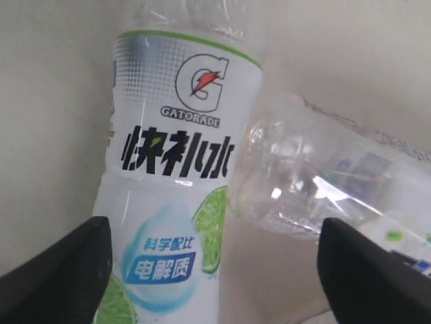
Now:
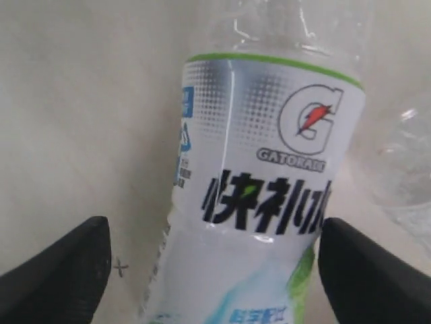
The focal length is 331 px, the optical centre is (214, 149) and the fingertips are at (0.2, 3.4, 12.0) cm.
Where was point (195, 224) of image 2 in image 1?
[116, 172]
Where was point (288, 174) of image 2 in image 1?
[187, 127]
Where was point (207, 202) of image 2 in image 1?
[124, 153]
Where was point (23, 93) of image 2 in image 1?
out of view
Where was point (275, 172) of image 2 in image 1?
[176, 126]
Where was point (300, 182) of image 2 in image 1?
[198, 135]
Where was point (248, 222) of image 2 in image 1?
[156, 167]
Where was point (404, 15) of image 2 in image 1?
out of view
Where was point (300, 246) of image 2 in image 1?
[203, 188]
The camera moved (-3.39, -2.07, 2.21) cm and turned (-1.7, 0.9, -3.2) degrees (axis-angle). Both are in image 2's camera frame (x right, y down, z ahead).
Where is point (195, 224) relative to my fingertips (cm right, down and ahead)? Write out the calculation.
Match in image 1: (116, 172)
Lens distortion: small
With the camera's turn undone = (116, 172) rotated by (1.7, -0.9, 3.2) degrees = (110, 157)
Parallax in x = 110 - 195 = -85 px
Pixels from centre = 110 - 214 = -104 px
Depth = (focal length · move right - pixels from centre · move ahead) / parallax = (331 · (-3.39) - (-104) · 2.21) / (-85) = (-1122.09 - (-229.84)) / (-85) = -892.25 / (-85) = 10.5 cm
Right of the camera = (x - centre x) · depth / focal length = (195 - 214) · 10.5 / 331 = -0.6 cm
Down from the camera = (y - centre y) · depth / focal length = (224 - 149) · 10.5 / 331 = 2.4 cm
Offset = (right, down, depth) - fingertips = (-0.6, 2.4, 10.5) - (0.2, 3.4, 12.0) = (-0.8, -1.0, -1.5) cm
Between the fingers? maybe
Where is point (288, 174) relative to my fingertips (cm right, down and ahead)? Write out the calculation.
Match in image 1: (187, 127)
Lens distortion: small
With the camera's turn undone = (187, 127) rotated by (1.7, -0.9, 3.2) degrees = (183, 115)
Parallax in x = 183 - 288 = -105 px
Pixels from centre = 183 - 214 = -31 px
Depth = (focal length · move right - pixels from centre · move ahead) / parallax = (331 · (-3.39) - (-31) · 2.21) / (-105) = (-1122.09 - (-68.51)) / (-105) = -1053.58 / (-105) = 10.0 cm
Right of the camera = (x - centre x) · depth / focal length = (288 - 214) · 10.0 / 331 = 2.2 cm
Down from the camera = (y - centre y) · depth / focal length = (174 - 149) · 10.0 / 331 = 0.8 cm
Offset = (right, down, depth) - fingertips = (2.2, 0.8, 10.0) - (0.2, 3.4, 12.0) = (2.0, -2.6, -2.0) cm
Between the fingers? no
